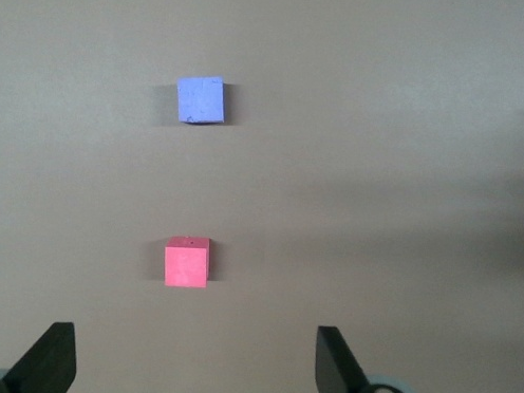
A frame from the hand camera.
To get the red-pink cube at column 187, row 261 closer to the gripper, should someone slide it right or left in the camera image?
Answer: Right
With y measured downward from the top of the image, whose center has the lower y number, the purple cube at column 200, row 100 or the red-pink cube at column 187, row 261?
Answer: The purple cube
